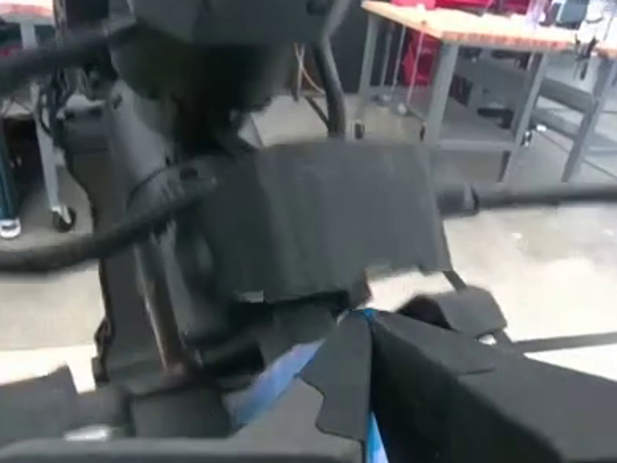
[request] Need depth of the spot at (x=489, y=121) from the camera.
a. 3.51 m
b. 2.43 m
[reply] a.
[request] depth from camera for the spot at (x=356, y=238)
a. 0.27 m
b. 0.03 m
c. 0.13 m
d. 0.06 m
[reply] c.
[request] The spot at (x=543, y=43) from the spot at (x=435, y=127), distance?
a. 0.71 m
b. 0.38 m
[reply] a.
[request] What distance is the spot at (x=570, y=61) from the camera at?
a. 3.11 m
b. 1.73 m
[reply] a.
[request] What distance separates the spot at (x=543, y=43) from the camera?
a. 3.98 m
b. 8.38 m
c. 2.74 m
d. 5.77 m
[reply] c.
[request] The spot at (x=435, y=127) is how far from the camera?
a. 4.56 m
b. 2.89 m
c. 7.21 m
d. 11.39 m
[reply] b.
[request] So how far away from us is the spot at (x=589, y=265) in this picture?
a. 4.23 m
b. 2.67 m
[reply] b.
